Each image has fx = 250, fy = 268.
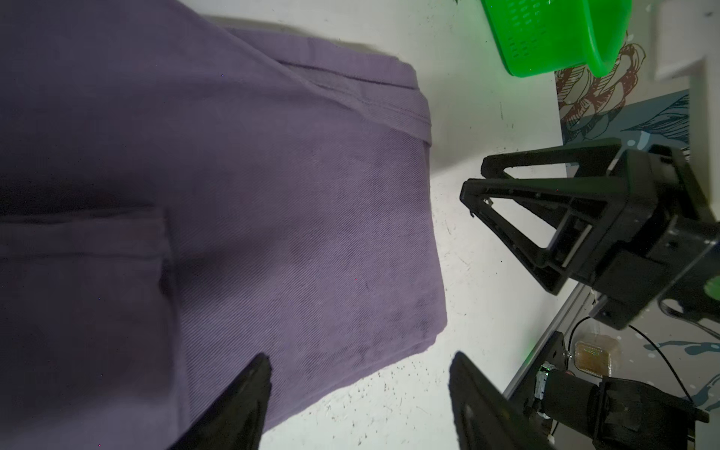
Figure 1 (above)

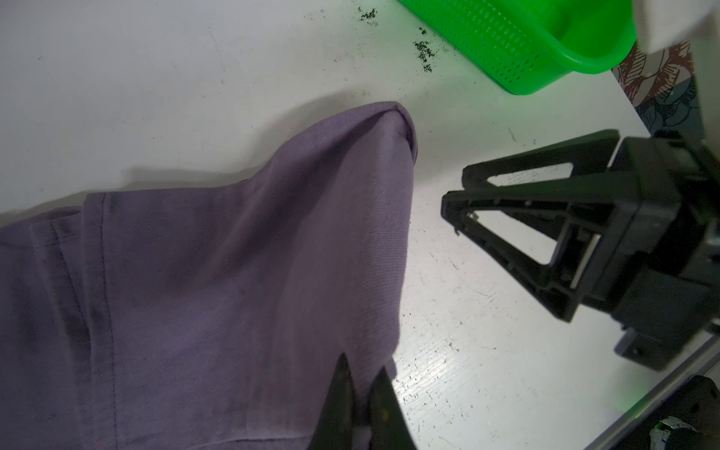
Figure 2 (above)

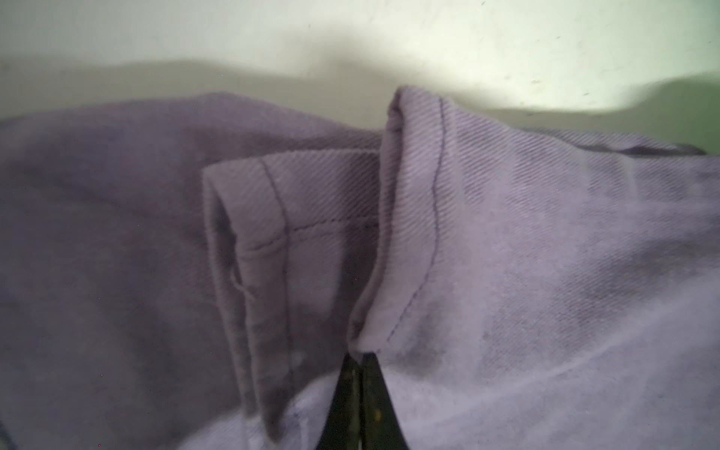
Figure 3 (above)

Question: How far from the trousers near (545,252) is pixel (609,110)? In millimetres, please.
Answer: The 3D distance between pixel (609,110) and the trousers near (545,252) comes to 94 mm.

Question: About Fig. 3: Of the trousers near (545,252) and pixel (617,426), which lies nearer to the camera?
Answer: Comparing how far the trousers near (545,252) and pixel (617,426) are from the camera, the nearer is the trousers near (545,252).

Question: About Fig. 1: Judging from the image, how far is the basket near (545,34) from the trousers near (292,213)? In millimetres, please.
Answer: A straight line from the basket near (545,34) to the trousers near (292,213) would be 356 mm long.

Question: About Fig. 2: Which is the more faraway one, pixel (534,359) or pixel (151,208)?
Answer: Of the pair pixel (534,359) and pixel (151,208), the one farther out is pixel (534,359).

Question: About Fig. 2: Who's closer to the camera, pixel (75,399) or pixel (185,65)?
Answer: Looking at pixel (75,399) and pixel (185,65), what sits nearer the lens is pixel (75,399).

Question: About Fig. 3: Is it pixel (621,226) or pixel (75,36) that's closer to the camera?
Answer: Of pixel (621,226) and pixel (75,36), the one in front from the camera's view is pixel (75,36).

